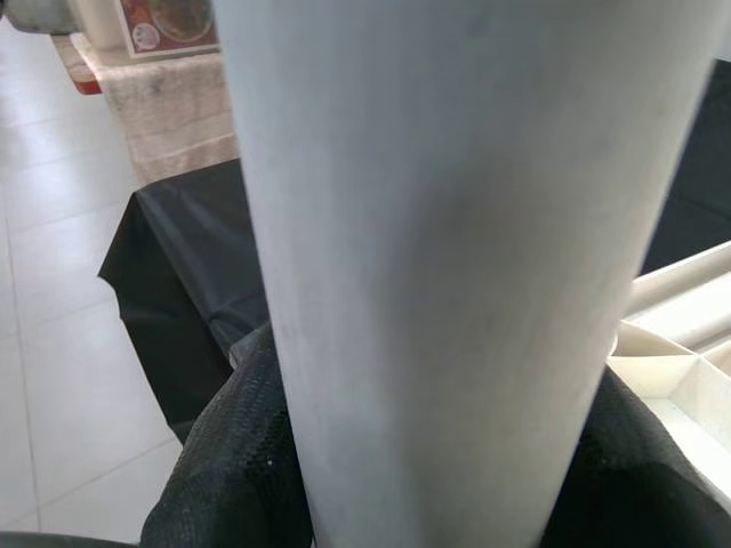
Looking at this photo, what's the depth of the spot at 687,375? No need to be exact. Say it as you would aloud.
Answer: nine inches
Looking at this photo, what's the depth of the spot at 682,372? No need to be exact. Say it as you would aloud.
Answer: nine inches
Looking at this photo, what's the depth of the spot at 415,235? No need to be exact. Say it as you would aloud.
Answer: two inches
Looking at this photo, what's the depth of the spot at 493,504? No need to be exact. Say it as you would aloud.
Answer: two inches
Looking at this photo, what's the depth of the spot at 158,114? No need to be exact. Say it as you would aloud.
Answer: thirty-two inches
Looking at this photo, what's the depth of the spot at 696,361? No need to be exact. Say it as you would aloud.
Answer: nine inches
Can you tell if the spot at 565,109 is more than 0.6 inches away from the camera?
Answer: yes
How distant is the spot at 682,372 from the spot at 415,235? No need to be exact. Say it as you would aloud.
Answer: ten inches
